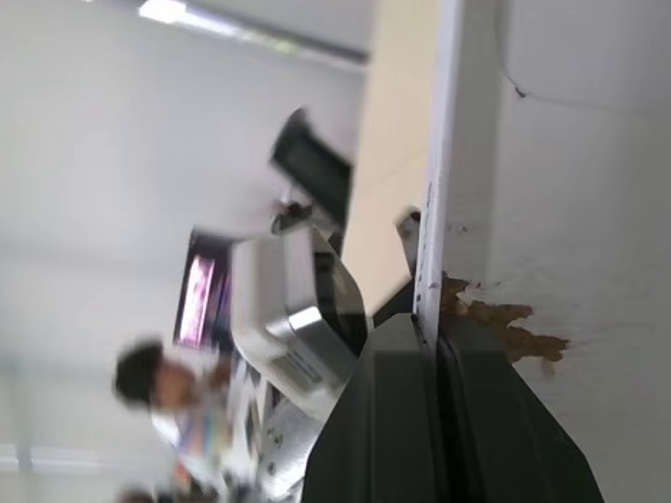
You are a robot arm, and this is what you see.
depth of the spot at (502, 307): 10.2 centimetres.
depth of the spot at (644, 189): 11.0 centimetres.
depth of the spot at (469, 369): 7.1 centimetres.
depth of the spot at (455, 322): 8.5 centimetres.
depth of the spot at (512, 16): 11.5 centimetres.
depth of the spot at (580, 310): 10.3 centimetres.
